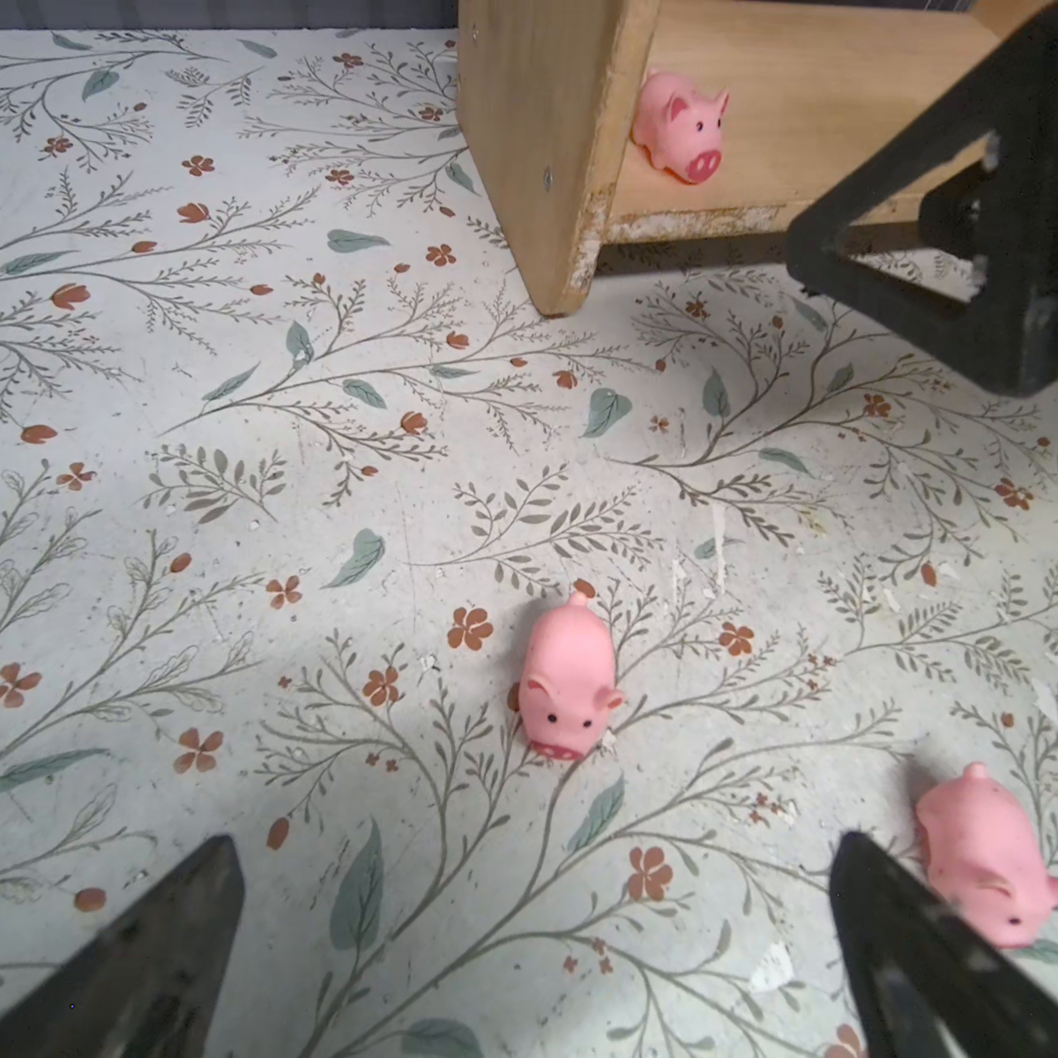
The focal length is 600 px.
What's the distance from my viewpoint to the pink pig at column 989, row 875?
18.3 cm
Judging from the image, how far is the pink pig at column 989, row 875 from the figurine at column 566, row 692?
14.0 cm
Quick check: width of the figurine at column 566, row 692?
3.3 cm
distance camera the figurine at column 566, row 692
18.8 cm
